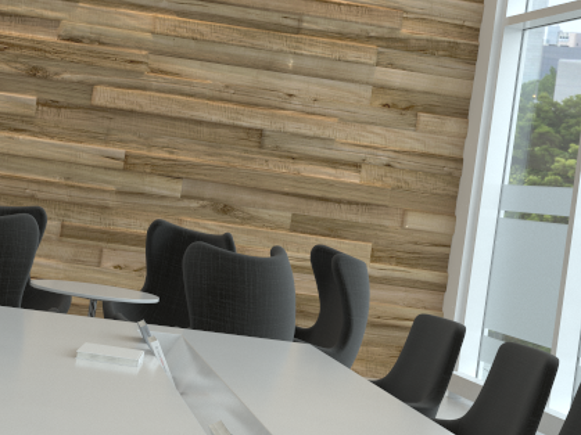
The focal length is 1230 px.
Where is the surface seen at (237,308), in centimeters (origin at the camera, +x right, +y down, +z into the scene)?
(-27, 46, 620)

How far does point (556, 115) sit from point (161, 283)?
3.40 meters

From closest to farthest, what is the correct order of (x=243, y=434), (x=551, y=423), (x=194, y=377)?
(x=243, y=434) → (x=194, y=377) → (x=551, y=423)

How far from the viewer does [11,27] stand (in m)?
10.2

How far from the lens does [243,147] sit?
10.5 meters

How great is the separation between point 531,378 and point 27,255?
269 cm

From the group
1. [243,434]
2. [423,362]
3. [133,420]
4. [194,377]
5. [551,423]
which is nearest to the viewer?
[133,420]

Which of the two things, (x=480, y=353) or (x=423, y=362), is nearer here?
(x=423, y=362)

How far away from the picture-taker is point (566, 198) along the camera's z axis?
9.56 m

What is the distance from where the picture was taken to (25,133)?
33.5 ft

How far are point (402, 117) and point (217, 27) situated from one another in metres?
1.79

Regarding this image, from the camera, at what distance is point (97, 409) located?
341 centimetres

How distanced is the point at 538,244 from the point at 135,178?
3333 mm

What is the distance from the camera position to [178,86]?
10.4 m

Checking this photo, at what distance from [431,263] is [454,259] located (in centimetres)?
20

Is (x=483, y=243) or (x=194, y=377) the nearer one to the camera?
(x=194, y=377)

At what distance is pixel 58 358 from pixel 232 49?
21.4 ft

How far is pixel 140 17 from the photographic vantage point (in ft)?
33.9

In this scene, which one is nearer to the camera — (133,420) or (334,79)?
(133,420)

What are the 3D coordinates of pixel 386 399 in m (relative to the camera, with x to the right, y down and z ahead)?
(0.33, 0.65, 4.43)

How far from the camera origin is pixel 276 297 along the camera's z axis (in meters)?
6.33

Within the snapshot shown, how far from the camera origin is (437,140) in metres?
10.8

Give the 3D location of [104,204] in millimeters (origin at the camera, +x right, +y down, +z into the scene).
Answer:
(-1570, -111, 10302)
